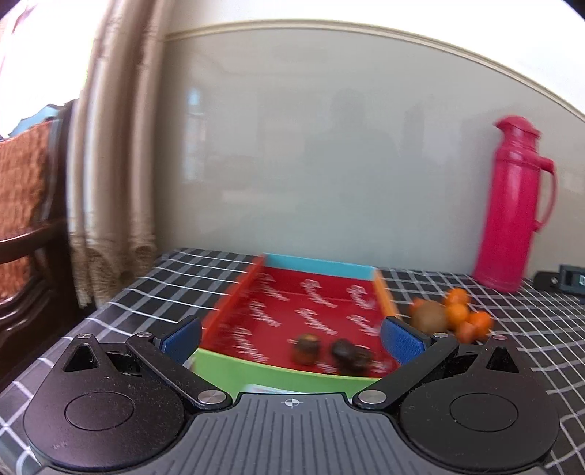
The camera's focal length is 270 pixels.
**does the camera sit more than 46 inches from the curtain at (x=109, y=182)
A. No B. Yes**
A.

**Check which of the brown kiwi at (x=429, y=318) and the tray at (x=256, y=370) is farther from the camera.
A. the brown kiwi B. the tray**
A.

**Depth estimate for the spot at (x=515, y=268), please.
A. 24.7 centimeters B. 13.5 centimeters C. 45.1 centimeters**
C.

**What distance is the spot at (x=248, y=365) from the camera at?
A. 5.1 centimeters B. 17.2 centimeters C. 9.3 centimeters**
B.

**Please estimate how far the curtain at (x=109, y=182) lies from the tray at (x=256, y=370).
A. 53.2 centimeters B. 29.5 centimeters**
A.

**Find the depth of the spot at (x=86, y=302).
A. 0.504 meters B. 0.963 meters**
A.

